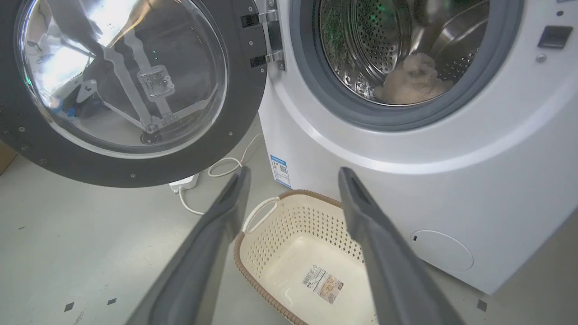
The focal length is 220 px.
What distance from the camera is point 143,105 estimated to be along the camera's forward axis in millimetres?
372

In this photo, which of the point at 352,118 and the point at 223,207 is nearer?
the point at 223,207

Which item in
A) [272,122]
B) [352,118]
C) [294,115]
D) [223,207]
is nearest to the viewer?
[223,207]

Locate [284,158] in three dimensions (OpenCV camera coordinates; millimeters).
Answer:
(-8, -7, 656)

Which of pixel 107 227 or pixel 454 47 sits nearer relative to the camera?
pixel 454 47

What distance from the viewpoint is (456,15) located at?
520 mm

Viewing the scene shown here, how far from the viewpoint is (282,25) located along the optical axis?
0.44 m

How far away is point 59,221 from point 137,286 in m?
0.53

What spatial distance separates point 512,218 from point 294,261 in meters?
0.44

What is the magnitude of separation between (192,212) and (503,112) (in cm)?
81.4

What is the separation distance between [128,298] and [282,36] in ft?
2.41

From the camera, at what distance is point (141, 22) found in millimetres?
319

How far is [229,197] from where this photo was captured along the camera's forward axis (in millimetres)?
92

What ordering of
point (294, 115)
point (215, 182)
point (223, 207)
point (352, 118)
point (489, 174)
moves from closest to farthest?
point (223, 207), point (489, 174), point (352, 118), point (294, 115), point (215, 182)

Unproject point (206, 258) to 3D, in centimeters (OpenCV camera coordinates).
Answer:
(-2.5, 3.1, 6.8)

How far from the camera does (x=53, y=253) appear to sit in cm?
68.0

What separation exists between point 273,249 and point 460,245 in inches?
15.77

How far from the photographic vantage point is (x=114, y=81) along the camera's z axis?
33.7 cm

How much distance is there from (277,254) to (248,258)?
112 millimetres

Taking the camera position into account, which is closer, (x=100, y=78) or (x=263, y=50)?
(x=100, y=78)

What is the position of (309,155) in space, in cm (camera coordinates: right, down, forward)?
(5.7, -1.4, 56.9)

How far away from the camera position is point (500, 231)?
1.108ft

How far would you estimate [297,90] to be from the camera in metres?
0.51
